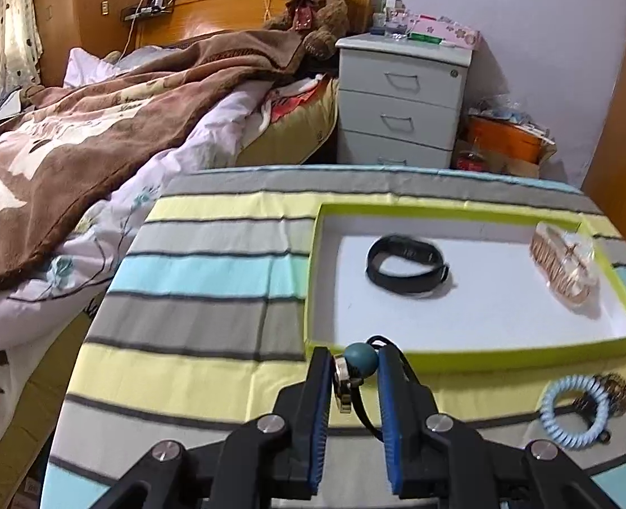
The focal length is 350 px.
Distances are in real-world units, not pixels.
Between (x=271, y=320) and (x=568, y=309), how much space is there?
0.827ft

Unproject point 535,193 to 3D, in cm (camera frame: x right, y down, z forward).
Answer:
(29.1, -8.5, 38.3)

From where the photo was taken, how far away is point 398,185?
386mm

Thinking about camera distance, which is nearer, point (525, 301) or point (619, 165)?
point (525, 301)

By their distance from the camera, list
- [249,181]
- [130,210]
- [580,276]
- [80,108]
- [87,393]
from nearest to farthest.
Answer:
[87,393], [580,276], [249,181], [130,210], [80,108]

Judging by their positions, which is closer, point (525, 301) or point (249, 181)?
point (525, 301)

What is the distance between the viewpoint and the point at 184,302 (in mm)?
264

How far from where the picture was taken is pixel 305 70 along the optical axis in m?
1.06

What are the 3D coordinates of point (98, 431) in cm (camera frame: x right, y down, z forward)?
(-15.0, 11.6, 17.9)

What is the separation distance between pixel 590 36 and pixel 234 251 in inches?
58.93

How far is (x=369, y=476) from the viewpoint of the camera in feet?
0.54

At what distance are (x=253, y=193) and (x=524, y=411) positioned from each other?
33.3 cm

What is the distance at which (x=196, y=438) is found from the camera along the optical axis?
0.596 feet

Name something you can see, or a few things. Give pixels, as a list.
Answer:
- black band [407, 266]
- whole blue coil tie [574, 412]
- bagged gold bracelet [566, 269]

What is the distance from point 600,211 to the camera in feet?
1.17

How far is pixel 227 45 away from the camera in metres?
0.98

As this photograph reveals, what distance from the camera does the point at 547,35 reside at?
90.7cm

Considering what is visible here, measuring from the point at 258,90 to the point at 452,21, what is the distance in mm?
851
